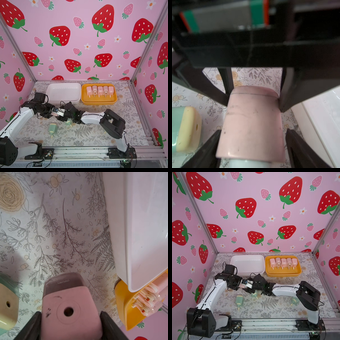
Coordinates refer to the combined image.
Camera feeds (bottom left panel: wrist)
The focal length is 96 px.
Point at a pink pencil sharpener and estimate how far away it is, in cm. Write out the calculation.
Pixel: (69, 305)
Edge pixels: (42, 307), (96, 307)
Size in the image = 96 − 42 = 54 px
Physical size ≈ 5.4 cm
Distance = focal length × physical size ÷ size in the image = 96 × 5.4 ÷ 54 = 9.6 cm
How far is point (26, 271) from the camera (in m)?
0.189
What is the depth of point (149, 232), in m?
0.290
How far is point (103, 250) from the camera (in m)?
0.249
